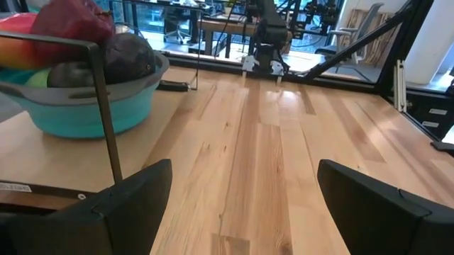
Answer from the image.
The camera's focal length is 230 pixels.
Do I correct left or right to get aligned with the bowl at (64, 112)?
left

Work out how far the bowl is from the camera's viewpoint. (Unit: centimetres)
~24.2 cm

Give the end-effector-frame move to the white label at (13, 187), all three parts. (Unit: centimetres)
21.7 cm left, 7.1 cm down and 8.9 cm forward

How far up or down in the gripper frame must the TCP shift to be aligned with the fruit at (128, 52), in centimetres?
5.0 cm up

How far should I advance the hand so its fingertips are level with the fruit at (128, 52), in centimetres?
~15.6 cm

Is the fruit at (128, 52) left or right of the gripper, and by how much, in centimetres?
11.5 cm left

